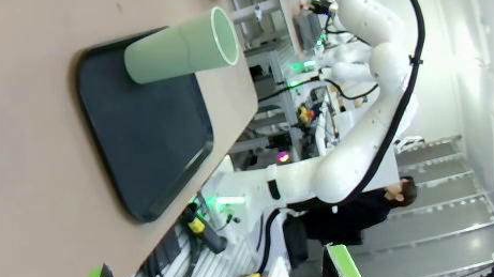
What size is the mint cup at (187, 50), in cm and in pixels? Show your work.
Actual size ≈ 17.3 cm
Endpoints: (130, 76), (234, 31)
Apparent size = √((234 − 130)² + (76 − 31)²) = 113 px
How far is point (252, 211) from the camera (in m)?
1.070
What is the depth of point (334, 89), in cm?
242.5
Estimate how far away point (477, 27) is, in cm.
319.5
